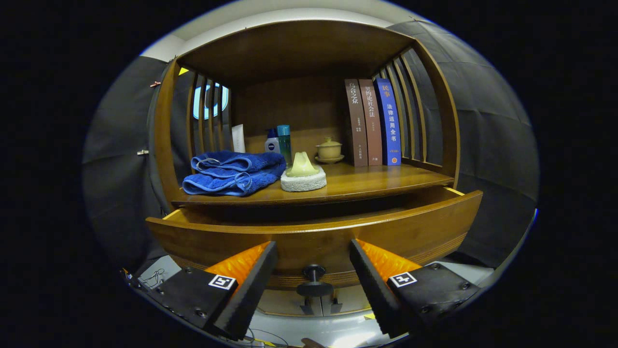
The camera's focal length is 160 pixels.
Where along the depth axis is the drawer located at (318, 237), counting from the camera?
roughly 0.138 meters
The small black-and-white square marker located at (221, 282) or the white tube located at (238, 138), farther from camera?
the white tube
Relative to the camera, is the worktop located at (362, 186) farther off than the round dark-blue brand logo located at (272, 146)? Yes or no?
no
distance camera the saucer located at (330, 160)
roughly 0.456 meters
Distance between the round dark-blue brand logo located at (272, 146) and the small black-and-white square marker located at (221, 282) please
roughly 0.474 meters
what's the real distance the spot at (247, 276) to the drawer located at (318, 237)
roughly 0.078 meters
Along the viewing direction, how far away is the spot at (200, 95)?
roughly 0.286 meters
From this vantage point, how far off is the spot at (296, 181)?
roughly 0.235 meters
